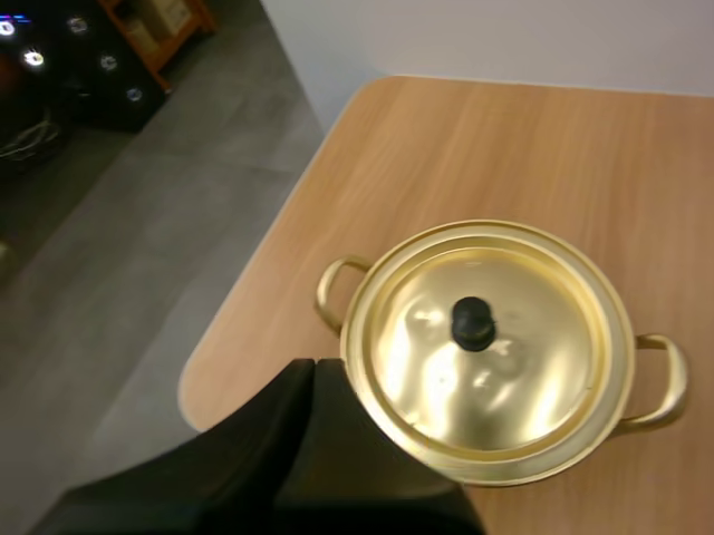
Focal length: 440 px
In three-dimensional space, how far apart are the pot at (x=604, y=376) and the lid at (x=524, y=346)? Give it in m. 0.043
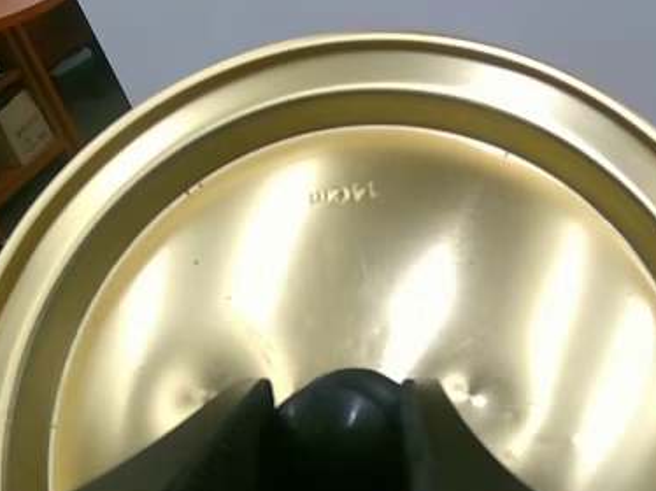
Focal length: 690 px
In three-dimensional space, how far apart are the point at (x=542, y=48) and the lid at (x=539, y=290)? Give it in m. 0.341
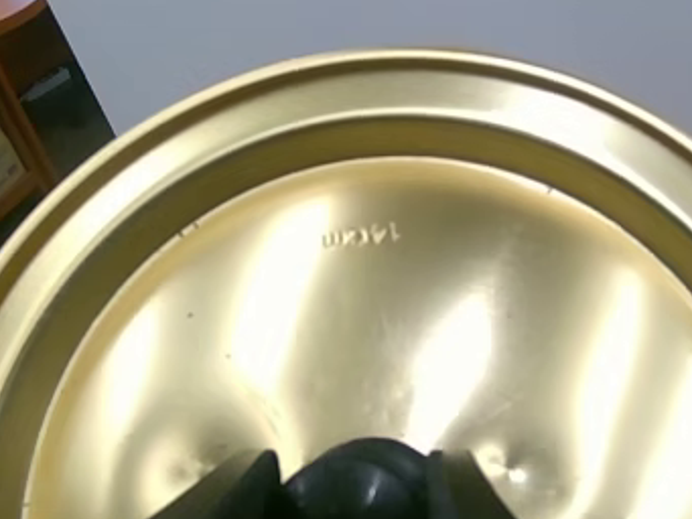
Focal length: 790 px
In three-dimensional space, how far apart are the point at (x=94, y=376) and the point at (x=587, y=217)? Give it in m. 0.101
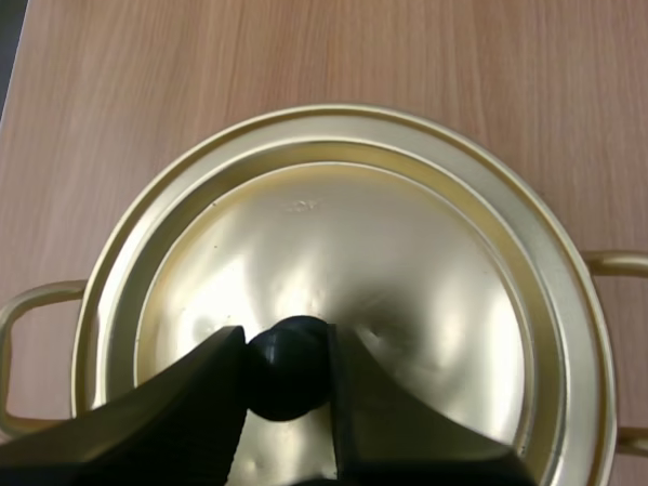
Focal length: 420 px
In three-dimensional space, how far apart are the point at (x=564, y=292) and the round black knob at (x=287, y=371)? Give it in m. 0.075
